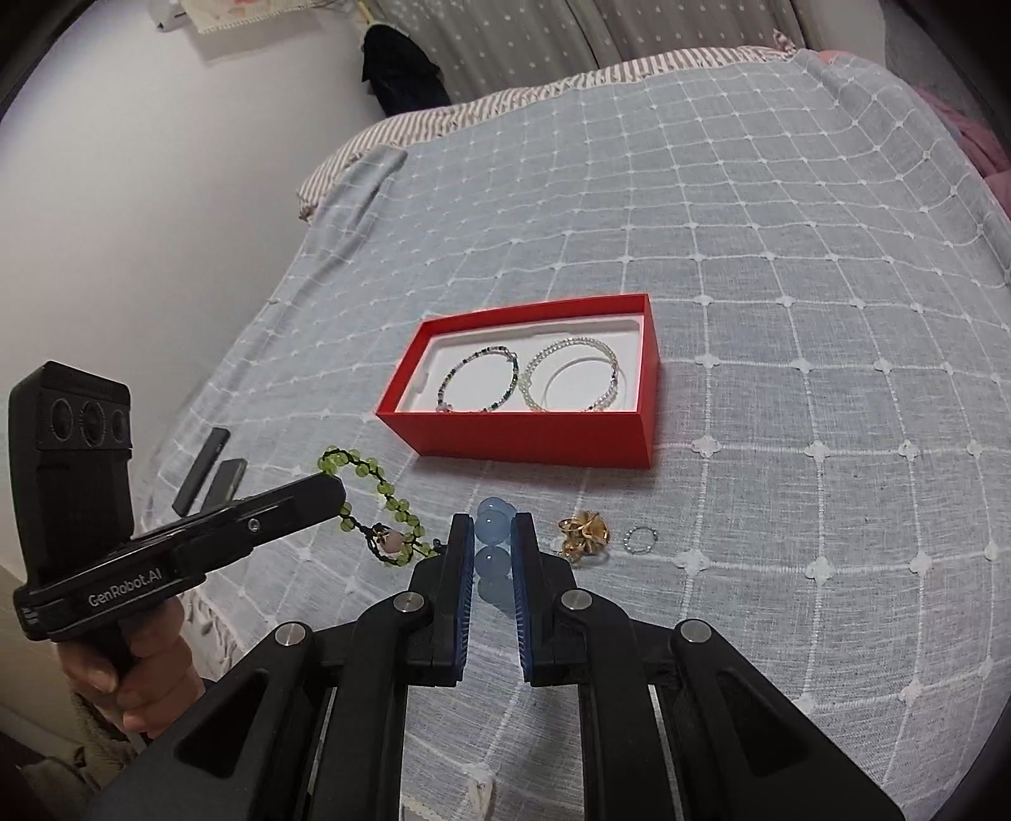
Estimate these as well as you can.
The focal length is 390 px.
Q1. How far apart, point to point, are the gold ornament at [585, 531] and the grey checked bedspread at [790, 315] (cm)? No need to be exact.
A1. 23 cm

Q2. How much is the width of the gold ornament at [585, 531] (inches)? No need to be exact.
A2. 1 in

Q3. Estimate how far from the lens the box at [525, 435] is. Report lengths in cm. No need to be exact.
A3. 22 cm

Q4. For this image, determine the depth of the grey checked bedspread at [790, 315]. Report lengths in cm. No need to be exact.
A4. 22 cm

